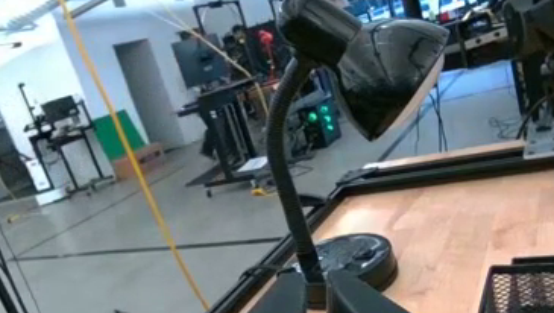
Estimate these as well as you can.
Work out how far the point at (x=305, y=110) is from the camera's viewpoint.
204.7 in

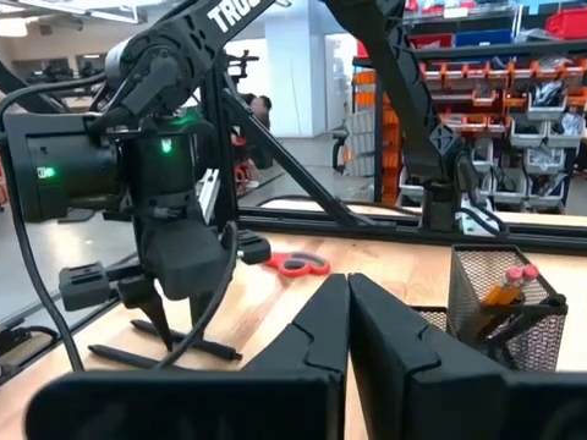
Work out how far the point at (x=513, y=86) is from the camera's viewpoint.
70.2 in

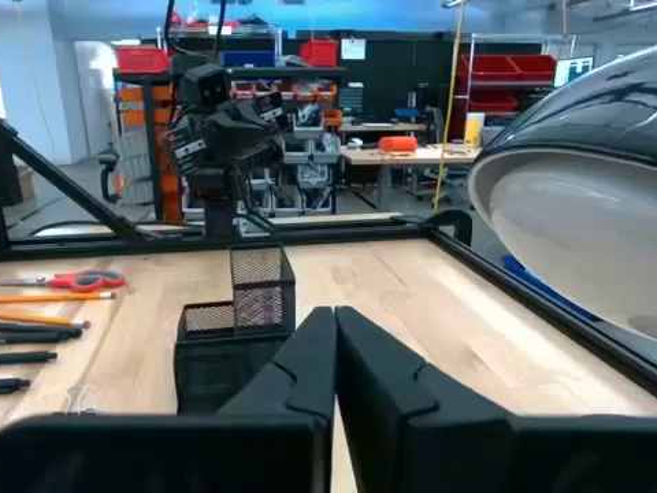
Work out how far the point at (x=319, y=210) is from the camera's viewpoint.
90.3 in

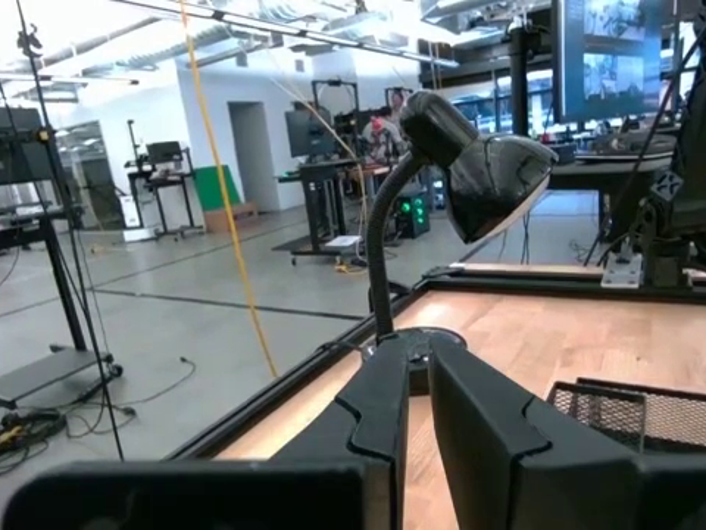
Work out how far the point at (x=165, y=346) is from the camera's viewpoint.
119.9 in

